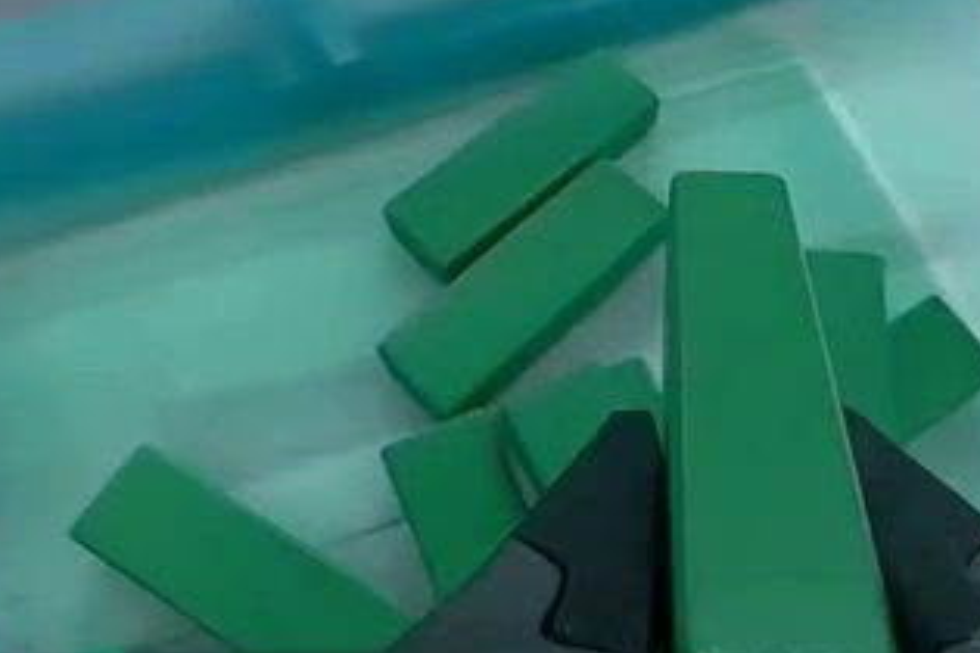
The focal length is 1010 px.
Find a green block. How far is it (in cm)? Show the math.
Position in the image: (564, 259)
Endpoints: (411, 391), (646, 193)
Span in pixels = sqrt((646 - 411)^2 + (391 - 193)^2) = 307 px
Physical span ≈ 7.4 cm
Depth = focal length * physical span / span in pixels = 1010 * 7.4 / 307 = 24.3 cm
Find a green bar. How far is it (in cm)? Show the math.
Position in the image: (944, 368)
Endpoints: (890, 331), (954, 411)
Span in pixels = sqrt((954 - 890)^2 + (411 - 331)^2) = 102 px
Physical span ≈ 2.3 cm
Depth = focal length * physical span / span in pixels = 1010 * 2.3 / 102 = 22.8 cm
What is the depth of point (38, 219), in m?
0.25
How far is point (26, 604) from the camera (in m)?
0.21
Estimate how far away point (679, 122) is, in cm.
27.7
